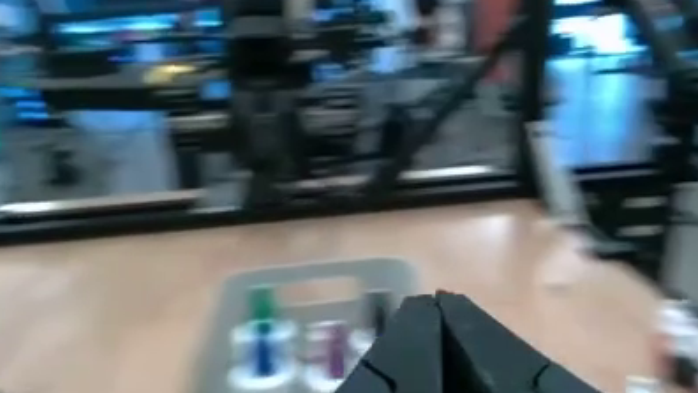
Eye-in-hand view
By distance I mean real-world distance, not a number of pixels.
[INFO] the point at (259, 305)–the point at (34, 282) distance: 0.417 m
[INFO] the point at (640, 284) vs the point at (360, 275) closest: the point at (360, 275)
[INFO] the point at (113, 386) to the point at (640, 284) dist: 0.467 m
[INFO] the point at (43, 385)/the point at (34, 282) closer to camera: the point at (43, 385)
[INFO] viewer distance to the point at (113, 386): 0.429 m
